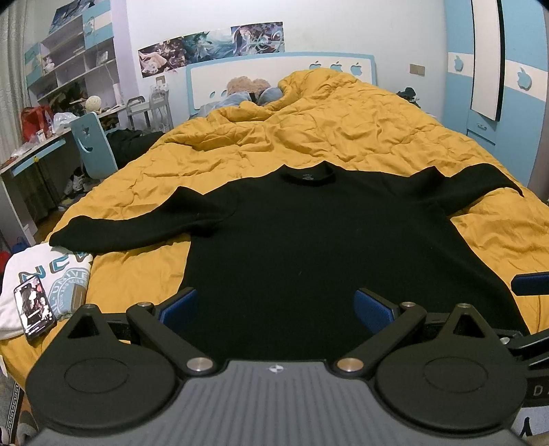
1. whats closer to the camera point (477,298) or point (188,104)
Point (477,298)
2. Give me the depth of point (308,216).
526 mm
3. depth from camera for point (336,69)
1797 mm
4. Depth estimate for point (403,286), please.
331 mm
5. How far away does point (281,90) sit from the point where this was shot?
1374 mm
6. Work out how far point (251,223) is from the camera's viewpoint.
523 mm
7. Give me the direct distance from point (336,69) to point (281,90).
816 mm
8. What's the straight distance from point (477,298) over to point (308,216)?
360 mm
